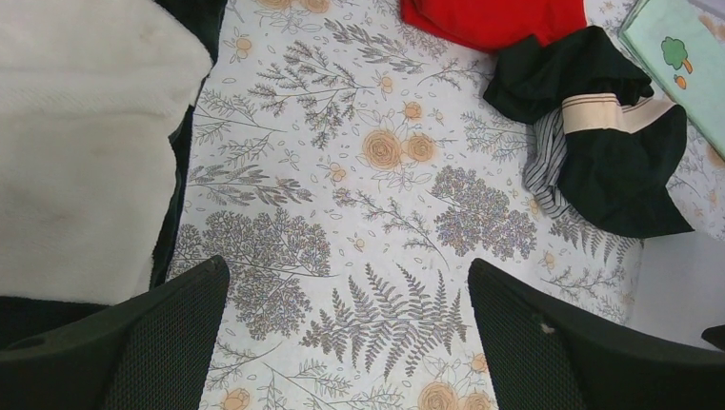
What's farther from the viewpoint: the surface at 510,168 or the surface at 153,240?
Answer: the surface at 510,168
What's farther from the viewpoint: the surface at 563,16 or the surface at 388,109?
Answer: the surface at 563,16
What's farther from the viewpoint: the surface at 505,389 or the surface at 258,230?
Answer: the surface at 258,230
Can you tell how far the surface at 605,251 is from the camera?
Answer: 0.461 m
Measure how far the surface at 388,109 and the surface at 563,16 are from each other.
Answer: 0.264 m
